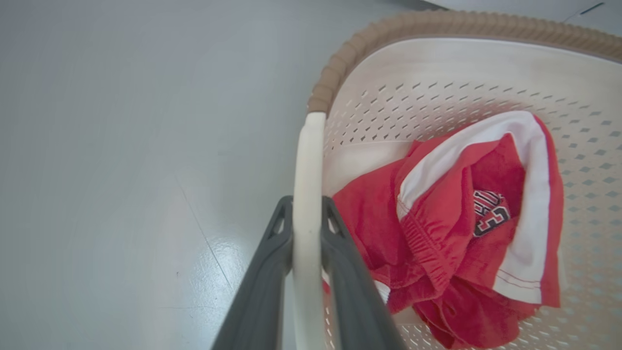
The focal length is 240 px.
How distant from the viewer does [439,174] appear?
171 millimetres

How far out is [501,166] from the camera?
0.611 feet

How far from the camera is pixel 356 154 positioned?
0.22 metres

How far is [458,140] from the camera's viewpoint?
0.577 feet

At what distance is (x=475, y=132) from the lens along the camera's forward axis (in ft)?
0.57

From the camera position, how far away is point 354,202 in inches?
7.54

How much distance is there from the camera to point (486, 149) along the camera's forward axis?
7.05 inches

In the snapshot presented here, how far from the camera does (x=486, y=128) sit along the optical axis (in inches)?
6.87

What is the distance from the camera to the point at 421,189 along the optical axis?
169mm
